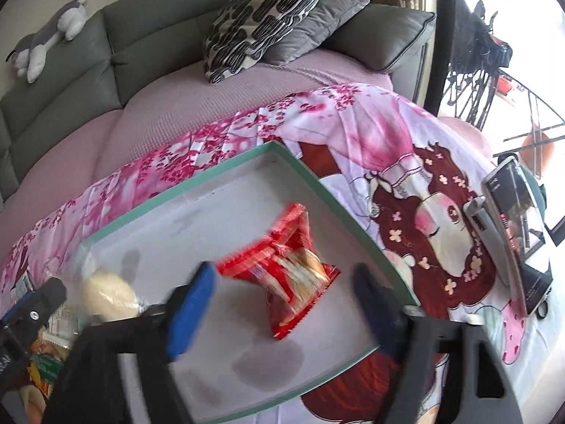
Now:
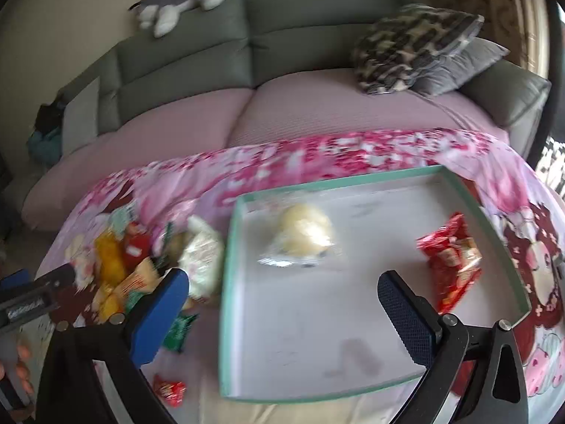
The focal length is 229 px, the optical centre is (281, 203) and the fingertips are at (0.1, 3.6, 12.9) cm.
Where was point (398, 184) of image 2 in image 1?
[224, 179]
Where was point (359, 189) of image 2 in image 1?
[179, 200]
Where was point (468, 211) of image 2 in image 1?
[311, 189]
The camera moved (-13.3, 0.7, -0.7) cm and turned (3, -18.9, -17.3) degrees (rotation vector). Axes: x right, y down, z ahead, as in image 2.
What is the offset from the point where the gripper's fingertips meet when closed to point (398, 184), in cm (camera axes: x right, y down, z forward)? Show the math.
Same point in image 1: (224, 179)
Lens distortion: too large to triangulate
Estimated depth ≈ 27.7 cm
Right of the camera ≈ 15.7 cm
Down from the camera ≈ -2.5 cm
Offset = (right, down, depth) - fingertips = (15.7, -2.5, 27.7) - (0.1, 3.6, 12.9) = (15.6, -6.1, 14.8) cm
If I closed now, would that point be between the fingertips? no
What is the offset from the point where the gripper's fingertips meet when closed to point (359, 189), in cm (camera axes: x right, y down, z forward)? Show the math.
Same point in image 1: (179, 200)
Lens distortion: too large to triangulate
Estimated depth ≈ 28.2 cm
Right of the camera ≈ 10.1 cm
Down from the camera ≈ -1.9 cm
Offset = (right, down, depth) - fingertips = (10.1, -1.9, 28.2) - (0.1, 3.6, 12.9) = (10.0, -5.5, 15.3) cm
If I closed now, would that point be between the fingertips? no
